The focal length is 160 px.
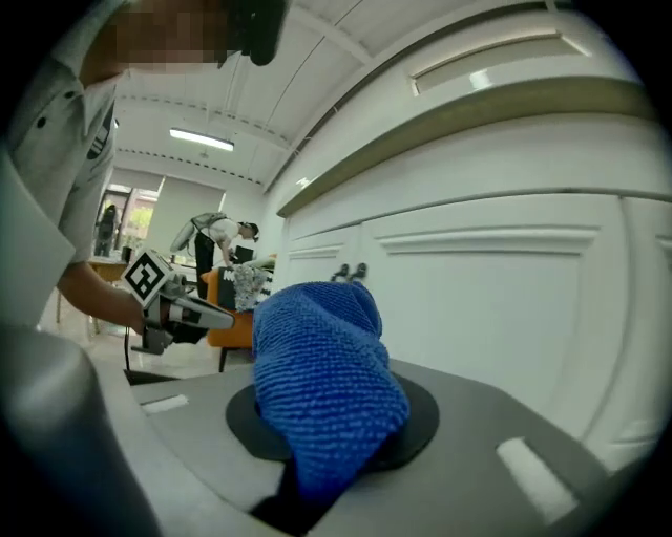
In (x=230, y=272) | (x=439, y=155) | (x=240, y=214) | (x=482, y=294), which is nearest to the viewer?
(x=482, y=294)

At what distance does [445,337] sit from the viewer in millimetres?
122

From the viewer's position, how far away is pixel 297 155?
2410mm

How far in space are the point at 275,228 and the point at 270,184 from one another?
5.954 ft

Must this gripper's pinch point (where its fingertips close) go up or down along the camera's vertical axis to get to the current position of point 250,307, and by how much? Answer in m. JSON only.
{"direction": "down", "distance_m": 0.126}

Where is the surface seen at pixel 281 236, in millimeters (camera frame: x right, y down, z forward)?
(-175, -108, 483)

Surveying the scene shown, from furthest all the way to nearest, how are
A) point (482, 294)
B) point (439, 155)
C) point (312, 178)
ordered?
point (312, 178) > point (439, 155) > point (482, 294)

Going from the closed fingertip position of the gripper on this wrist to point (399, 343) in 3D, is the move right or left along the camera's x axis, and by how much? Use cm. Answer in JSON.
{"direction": "right", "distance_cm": 7.4}

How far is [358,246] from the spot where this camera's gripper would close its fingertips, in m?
0.15

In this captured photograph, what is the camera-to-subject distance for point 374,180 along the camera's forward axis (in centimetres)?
21.7

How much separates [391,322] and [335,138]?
6.448 ft

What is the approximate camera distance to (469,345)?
0.10 m

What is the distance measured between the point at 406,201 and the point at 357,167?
0.12 metres

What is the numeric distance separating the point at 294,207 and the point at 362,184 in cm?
23.8

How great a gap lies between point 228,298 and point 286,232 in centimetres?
47.0

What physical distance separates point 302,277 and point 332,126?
7.153 ft

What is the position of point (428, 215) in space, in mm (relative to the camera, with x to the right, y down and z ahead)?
(97, -58, 149)

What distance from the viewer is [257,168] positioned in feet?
9.89

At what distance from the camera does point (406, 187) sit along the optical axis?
174 millimetres

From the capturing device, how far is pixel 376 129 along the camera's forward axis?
0.560 feet

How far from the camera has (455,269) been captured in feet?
0.41

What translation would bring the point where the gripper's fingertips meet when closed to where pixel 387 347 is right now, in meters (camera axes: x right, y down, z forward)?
(0.064, 0.034, 0.058)

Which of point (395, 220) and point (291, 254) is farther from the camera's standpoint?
point (291, 254)

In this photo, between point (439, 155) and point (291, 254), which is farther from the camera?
point (291, 254)

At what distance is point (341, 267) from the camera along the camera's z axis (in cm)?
23.9

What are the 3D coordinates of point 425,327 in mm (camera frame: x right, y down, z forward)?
(86, 56, 138)

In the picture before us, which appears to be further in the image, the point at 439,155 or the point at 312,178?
the point at 312,178
